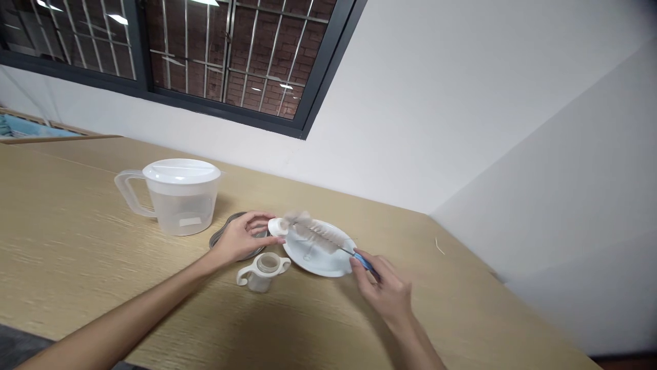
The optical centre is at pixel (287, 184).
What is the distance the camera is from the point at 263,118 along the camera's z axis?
767mm

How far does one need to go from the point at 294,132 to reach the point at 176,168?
1.956 ft

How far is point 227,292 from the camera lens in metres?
0.297

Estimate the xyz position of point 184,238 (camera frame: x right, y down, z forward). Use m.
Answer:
(-0.249, 0.173, 0.386)

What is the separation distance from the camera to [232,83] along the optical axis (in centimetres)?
150.1

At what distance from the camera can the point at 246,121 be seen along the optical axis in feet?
2.553

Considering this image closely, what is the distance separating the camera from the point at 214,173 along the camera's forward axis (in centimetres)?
34.4

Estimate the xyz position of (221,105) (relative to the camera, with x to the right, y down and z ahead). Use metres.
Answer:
(-0.311, -0.493, 0.753)

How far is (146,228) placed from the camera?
15.61 inches

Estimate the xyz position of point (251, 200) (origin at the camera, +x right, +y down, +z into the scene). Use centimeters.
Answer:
(-13.1, 7.5, 58.0)

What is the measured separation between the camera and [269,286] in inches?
12.28

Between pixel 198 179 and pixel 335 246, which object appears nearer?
pixel 335 246

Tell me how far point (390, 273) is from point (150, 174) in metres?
0.474

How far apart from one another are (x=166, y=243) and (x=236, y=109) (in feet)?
2.493

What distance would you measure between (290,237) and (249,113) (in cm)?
74.4

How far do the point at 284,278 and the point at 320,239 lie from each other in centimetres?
15.4

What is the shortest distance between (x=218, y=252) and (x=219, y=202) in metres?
0.310

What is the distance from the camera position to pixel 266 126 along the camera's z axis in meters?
0.780

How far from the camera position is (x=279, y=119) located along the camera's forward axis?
2.490 ft
